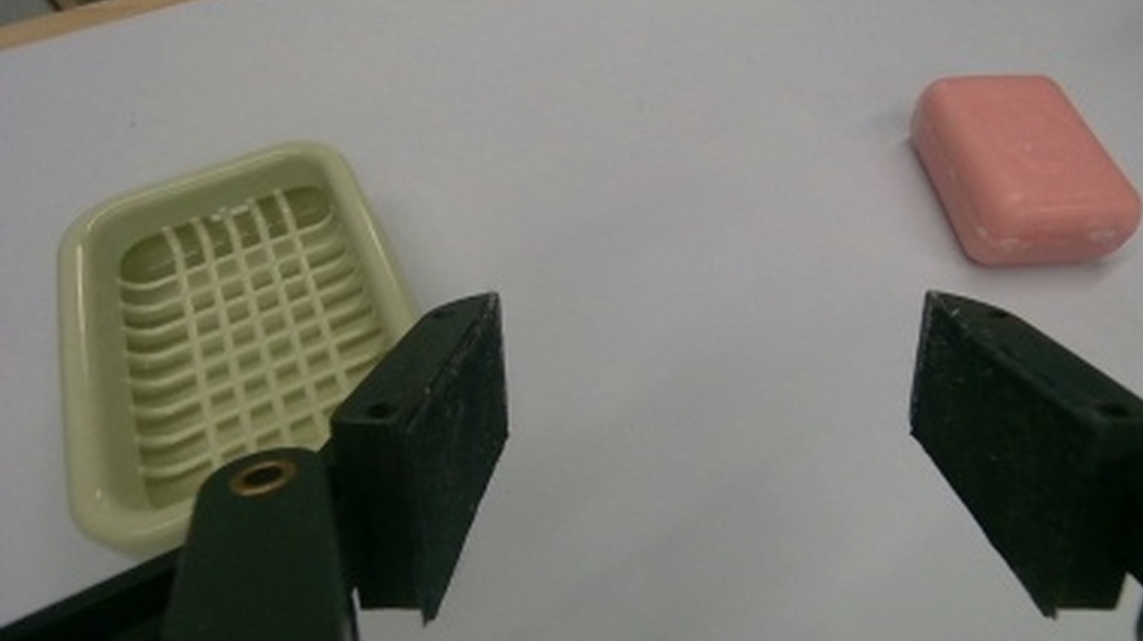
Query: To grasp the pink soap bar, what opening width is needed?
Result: ~5.6 centimetres
